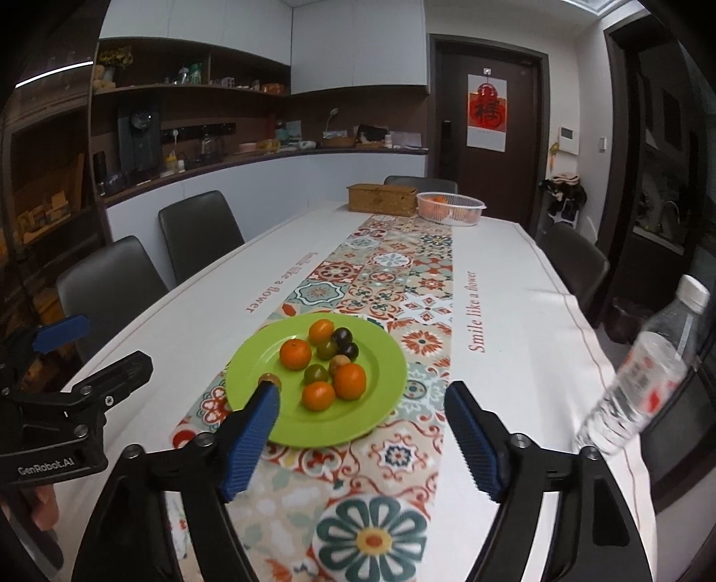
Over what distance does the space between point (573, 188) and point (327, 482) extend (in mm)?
2187

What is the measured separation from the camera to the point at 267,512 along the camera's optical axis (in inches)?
7.29

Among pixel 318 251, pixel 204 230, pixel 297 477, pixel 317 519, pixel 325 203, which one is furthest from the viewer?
pixel 325 203

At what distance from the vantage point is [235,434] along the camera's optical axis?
0.078m

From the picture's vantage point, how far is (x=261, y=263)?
627mm

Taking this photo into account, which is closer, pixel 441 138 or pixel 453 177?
pixel 441 138

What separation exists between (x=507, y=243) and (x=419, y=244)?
31.3 centimetres

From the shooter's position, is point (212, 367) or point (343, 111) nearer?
point (212, 367)

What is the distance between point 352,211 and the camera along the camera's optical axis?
1.027 meters

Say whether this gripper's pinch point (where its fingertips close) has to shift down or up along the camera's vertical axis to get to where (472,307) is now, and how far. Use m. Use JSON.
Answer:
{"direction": "up", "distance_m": 0.037}

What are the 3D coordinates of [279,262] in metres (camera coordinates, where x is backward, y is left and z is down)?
(-0.627, 0.196, -0.108)

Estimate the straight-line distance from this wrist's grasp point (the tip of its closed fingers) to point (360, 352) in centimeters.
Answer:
23.0

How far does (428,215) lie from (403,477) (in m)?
0.865

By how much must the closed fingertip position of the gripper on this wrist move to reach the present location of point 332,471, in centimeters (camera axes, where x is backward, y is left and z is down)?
(-9.7, 2.9, 11.7)

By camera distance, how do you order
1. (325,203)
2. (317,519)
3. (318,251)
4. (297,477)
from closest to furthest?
(317,519), (297,477), (318,251), (325,203)

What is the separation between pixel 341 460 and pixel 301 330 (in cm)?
20.1

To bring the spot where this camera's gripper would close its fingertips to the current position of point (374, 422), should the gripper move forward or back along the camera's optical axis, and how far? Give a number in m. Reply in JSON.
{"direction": "forward", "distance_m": 0.123}

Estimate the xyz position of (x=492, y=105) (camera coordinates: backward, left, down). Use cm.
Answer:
(-160.6, -105.1, -164.1)

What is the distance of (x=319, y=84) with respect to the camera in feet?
4.884

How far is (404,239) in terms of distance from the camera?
754 mm

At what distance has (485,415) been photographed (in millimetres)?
89

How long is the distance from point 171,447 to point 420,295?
457mm

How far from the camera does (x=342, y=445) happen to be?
0.252m

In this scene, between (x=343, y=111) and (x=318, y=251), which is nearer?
(x=318, y=251)

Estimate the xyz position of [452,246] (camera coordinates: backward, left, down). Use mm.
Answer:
(-715, -246, -168)

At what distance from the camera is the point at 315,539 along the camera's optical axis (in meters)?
0.167

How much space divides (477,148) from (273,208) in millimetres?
1679
